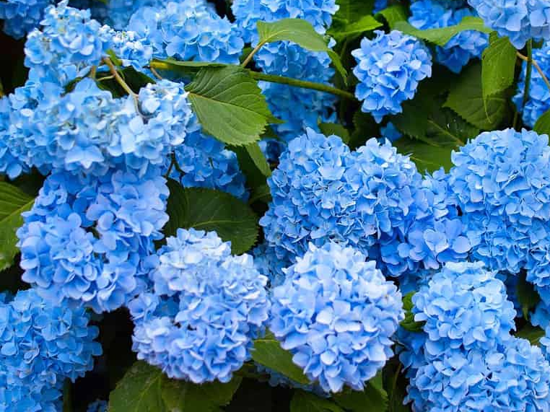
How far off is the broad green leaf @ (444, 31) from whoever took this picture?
148.1 centimetres.
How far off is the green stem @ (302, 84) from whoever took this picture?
147.3 centimetres.
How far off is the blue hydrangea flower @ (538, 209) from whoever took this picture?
136.0 centimetres.
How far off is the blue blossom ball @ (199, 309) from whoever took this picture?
118.7 centimetres.
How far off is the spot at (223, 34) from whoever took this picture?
142.9 centimetres.
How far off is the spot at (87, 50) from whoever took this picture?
120.2 centimetres.
